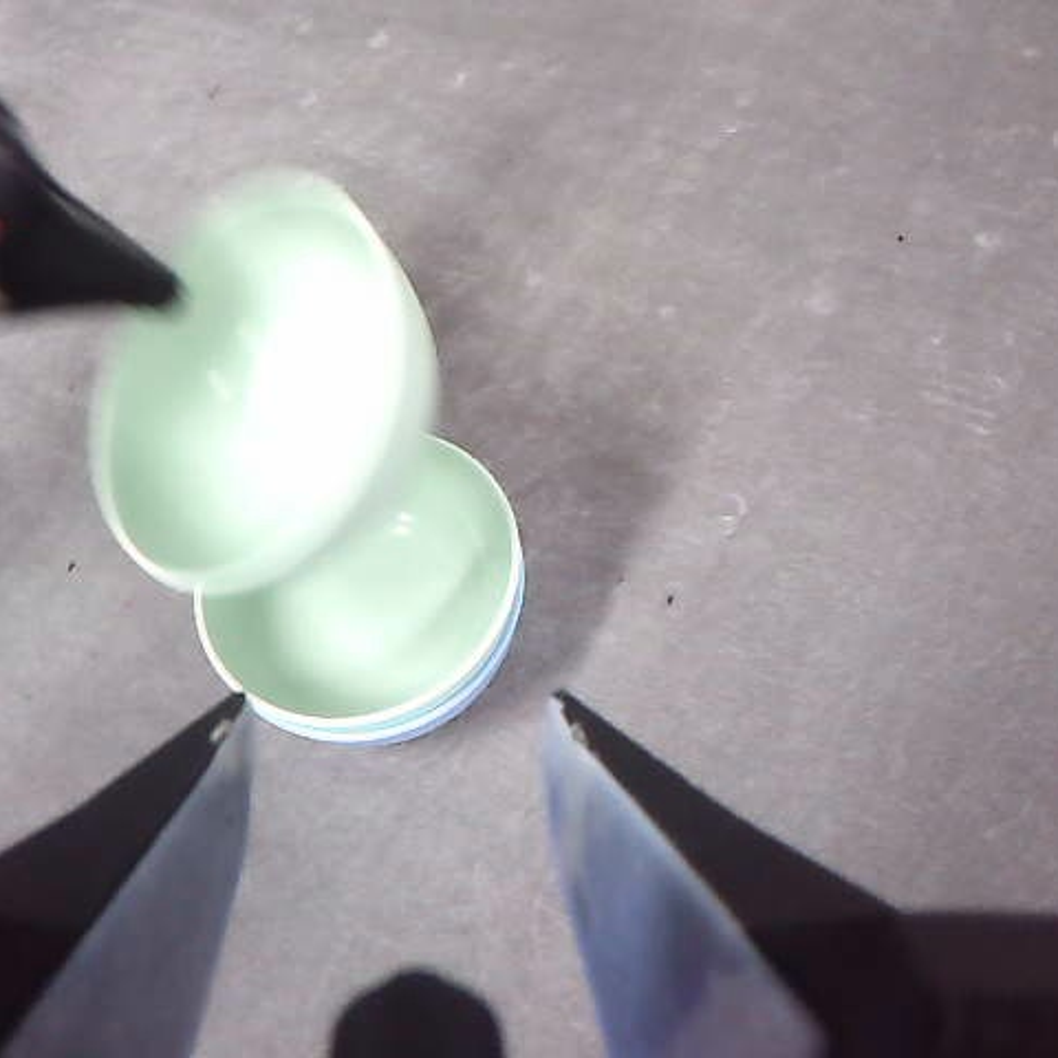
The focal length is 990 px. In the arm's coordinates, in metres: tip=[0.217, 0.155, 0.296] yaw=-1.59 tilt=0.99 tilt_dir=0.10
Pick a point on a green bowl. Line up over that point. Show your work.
Green bowl: pixel (263, 408)
Going straight down, the gripper lands at: (522, 1036)
Gap right in the picture ≈ -0.080 m
Gap up in the picture ≈ 0.201 m
Picture right, in the arm's axes = (cos(yaw), sin(yaw)) = (cos(-1.59), sin(-1.59)) = (-0.019, -1.000)
Picture up, in the arm's axes = (-sin(yaw), cos(yaw)) = (1.000, -0.019)
Move = gap right × picture right + gap up × picture up = -0.080 × (-0.019, -1.000) + 0.201 × (1.000, -0.019) = (0.203, 0.076) m
Target = tip + move = (0.217, 0.155) + (0.203, 0.076) = (0.420, 0.231) m
Distance to move = √(0.203² + 0.076²) = 0.217 m
Lined up to begin with (within 0.02 m)? 0.217 ≥ 0.02, so no
